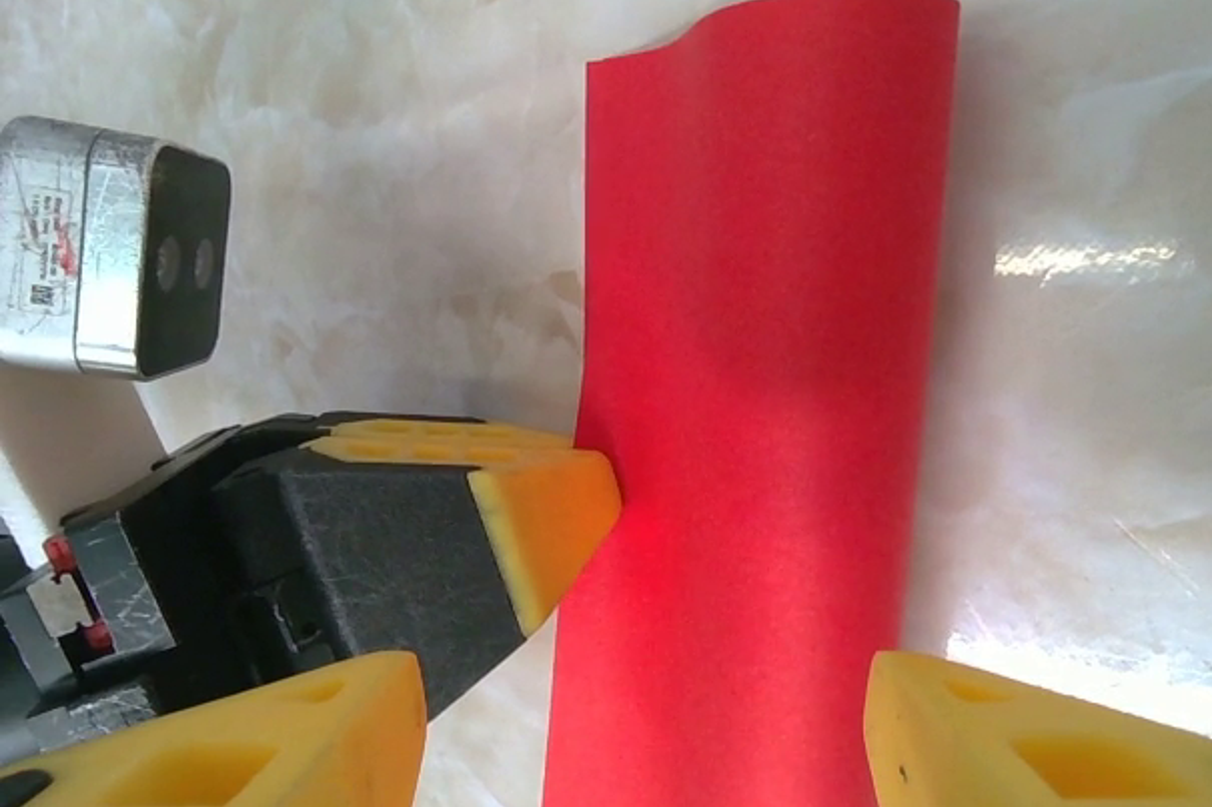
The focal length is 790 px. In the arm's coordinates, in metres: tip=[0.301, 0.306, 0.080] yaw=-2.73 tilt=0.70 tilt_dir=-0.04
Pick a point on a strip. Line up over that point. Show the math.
Strip: pixel (762, 403)
Where the gripper would land: (817, 566)
Gap right in the picture ≈ -0.009 m
Gap up in the picture ≈ 0.027 m
Picture right, in the arm's axes = (cos(yaw), sin(yaw)) = (cos(-2.73), sin(-2.73)) = (-0.916, -0.400)
Picture up, in the arm's axes = (-sin(yaw), cos(yaw)) = (0.400, -0.916)
Move = gap right * picture right + gap up * picture up = -0.009 * (-0.916, -0.400) + 0.027 * (0.400, -0.916) = (0.019, -0.021) m
Target = tip + move = (0.301, 0.306) + (0.019, -0.021) = (0.320, 0.285) m
Distance to move = sqrt(0.019^2 + (-0.021)^2) = 0.028 m
Lined up before moving (within 0.02 m)? 0.028 >= 0.02, so no
